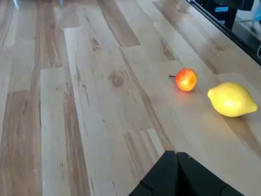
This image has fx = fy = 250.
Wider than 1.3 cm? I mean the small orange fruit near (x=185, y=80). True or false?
true
